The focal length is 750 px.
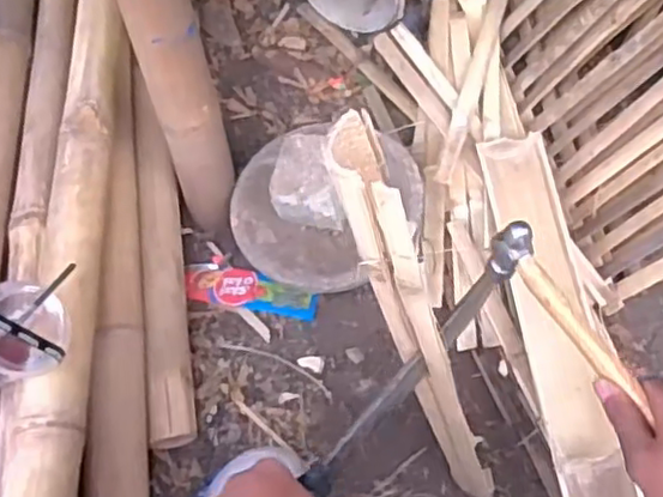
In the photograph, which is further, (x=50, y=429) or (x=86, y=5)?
(x=86, y=5)

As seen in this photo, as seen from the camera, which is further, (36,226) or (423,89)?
(423,89)

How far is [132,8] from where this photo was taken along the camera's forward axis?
741 millimetres

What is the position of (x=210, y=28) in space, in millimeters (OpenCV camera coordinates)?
(-196, -361, 1213)

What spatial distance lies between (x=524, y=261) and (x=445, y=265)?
15.53 inches

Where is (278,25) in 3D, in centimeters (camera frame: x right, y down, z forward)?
(-8.4, -36.4, 120.0)

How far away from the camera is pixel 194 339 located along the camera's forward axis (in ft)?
3.19

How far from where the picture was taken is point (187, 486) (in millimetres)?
888

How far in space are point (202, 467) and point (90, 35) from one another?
0.57 meters

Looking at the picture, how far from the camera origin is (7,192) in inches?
36.03

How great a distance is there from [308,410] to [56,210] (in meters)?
0.37

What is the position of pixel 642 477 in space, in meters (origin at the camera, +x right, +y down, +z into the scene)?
(0.202, 0.147, 0.487)

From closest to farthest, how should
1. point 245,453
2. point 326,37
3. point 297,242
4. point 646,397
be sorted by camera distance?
point 646,397 → point 245,453 → point 297,242 → point 326,37

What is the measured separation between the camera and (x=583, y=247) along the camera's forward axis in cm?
94.8

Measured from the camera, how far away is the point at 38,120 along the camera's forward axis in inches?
38.03

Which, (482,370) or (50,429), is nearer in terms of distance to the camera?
(50,429)

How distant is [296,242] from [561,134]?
0.40m

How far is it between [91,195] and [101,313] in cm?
13.5

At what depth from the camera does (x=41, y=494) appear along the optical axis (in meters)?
0.71

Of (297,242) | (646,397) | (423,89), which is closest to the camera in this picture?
(646,397)

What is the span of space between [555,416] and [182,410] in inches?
16.46

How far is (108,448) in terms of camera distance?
32.34 inches

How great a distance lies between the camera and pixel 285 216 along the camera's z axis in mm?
983
